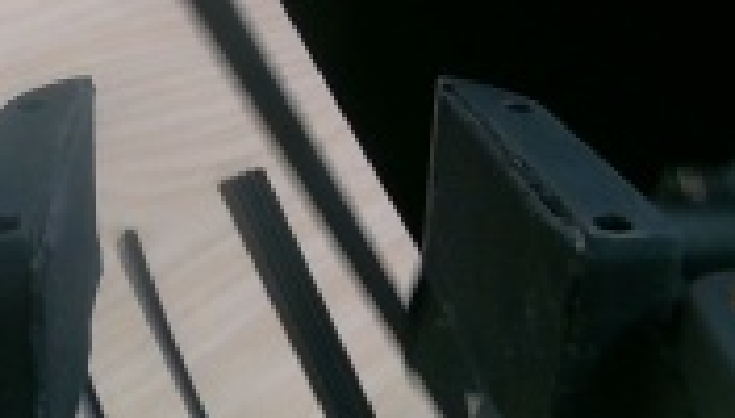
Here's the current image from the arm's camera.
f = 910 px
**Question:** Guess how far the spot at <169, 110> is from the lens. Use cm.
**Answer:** roughly 39.3 cm

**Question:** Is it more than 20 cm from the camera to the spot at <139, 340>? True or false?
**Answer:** true

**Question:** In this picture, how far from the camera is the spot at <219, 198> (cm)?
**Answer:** roughly 39.6 cm

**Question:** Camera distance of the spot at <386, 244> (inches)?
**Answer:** roughly 19.5 in

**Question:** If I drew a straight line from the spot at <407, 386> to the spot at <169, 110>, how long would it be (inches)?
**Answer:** roughly 6.8 in

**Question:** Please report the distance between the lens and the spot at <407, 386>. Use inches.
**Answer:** roughly 17.8 in

